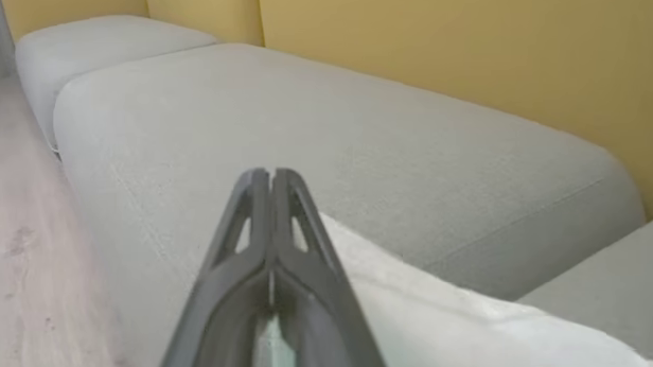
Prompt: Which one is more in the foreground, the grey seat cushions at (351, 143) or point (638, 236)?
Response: Point (638, 236)

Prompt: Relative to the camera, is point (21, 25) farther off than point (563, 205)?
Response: Yes

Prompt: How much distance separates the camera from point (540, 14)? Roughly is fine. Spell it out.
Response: Seventy-three centimetres

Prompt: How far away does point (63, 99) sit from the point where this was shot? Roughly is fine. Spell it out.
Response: One hundred thirteen centimetres

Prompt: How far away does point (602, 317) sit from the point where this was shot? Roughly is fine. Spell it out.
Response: Thirty-six centimetres

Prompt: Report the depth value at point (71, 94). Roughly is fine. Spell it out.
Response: One hundred ten centimetres

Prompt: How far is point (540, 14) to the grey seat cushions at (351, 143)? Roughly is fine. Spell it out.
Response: Thirty-three centimetres

